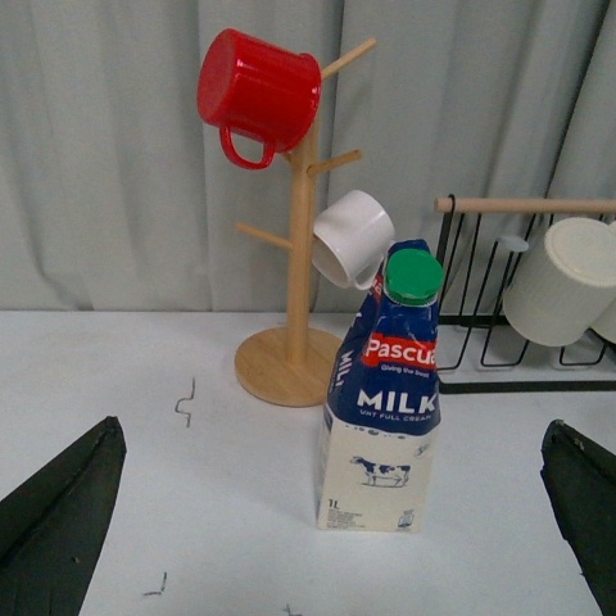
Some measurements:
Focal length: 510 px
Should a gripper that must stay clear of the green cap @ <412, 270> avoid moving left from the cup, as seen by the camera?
No.
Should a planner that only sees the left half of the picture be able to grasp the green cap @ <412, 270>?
No.
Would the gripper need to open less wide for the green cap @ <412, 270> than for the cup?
Yes.
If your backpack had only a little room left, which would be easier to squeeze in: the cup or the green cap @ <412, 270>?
The green cap.
